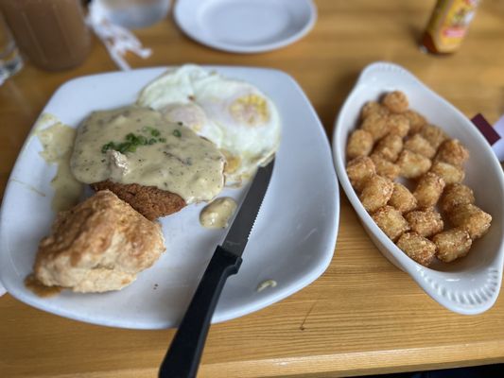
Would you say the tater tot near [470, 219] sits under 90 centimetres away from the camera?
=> yes
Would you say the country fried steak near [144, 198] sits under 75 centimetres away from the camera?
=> yes
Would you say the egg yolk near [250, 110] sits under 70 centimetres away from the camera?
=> yes
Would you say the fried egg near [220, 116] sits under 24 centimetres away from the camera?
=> no
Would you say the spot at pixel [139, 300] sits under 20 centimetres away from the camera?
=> no
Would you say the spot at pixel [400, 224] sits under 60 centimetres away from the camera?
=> yes
